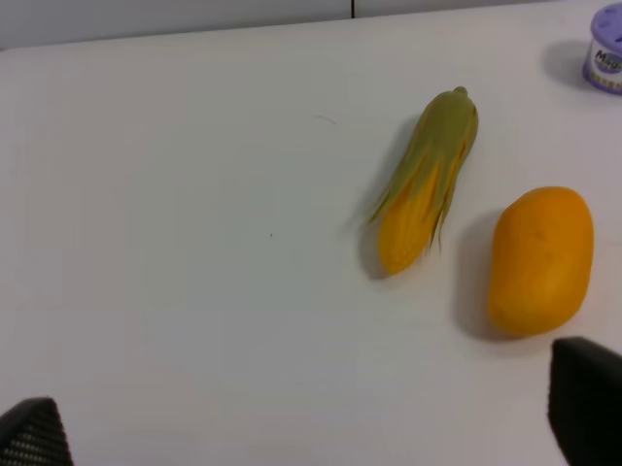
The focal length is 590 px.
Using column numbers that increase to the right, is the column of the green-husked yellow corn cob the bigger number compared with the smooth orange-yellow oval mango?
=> no
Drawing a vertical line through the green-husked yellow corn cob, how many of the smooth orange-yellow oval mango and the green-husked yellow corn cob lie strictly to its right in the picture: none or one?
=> one
